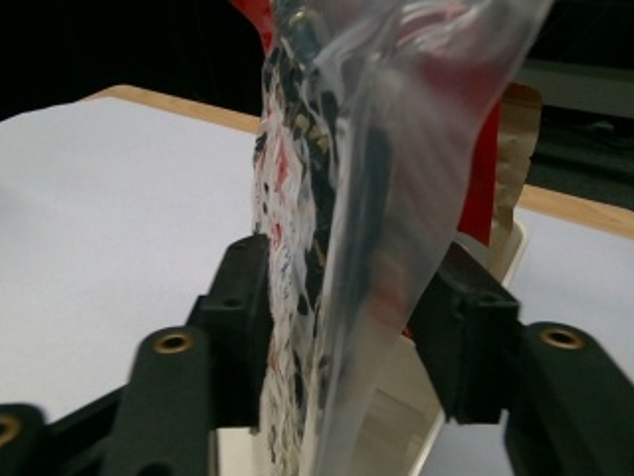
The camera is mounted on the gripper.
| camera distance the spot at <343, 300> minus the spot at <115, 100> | -57 cm |
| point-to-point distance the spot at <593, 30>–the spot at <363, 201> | 195 cm |
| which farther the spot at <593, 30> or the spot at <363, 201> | the spot at <593, 30> |
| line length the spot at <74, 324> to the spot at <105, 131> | 34 cm |
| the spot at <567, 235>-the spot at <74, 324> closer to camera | the spot at <74, 324> |
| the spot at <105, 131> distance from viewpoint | 56 cm |
